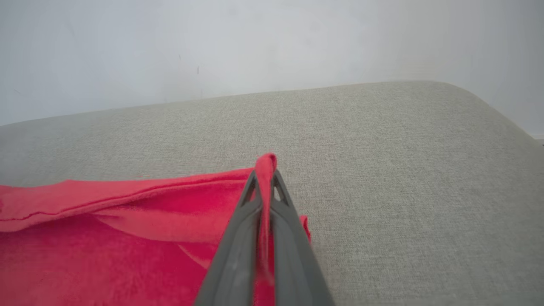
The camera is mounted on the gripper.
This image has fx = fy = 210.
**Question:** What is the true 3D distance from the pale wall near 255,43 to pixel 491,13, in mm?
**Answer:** In the real scene, the pale wall near 255,43 and pixel 491,13 are separated by 481mm, point to point.

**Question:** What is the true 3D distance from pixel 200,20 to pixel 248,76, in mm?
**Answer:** In the real scene, pixel 200,20 and pixel 248,76 are separated by 152mm, point to point.

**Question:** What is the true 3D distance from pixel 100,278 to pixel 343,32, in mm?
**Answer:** In the real scene, pixel 100,278 and pixel 343,32 are separated by 525mm, point to point.

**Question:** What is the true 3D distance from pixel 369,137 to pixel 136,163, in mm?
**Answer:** In the real scene, pixel 369,137 and pixel 136,163 are separated by 262mm, point to point.

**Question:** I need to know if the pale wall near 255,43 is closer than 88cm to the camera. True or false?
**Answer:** True

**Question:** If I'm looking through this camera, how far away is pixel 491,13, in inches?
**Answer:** Pixel 491,13 has a depth from the camera of 15.2in.

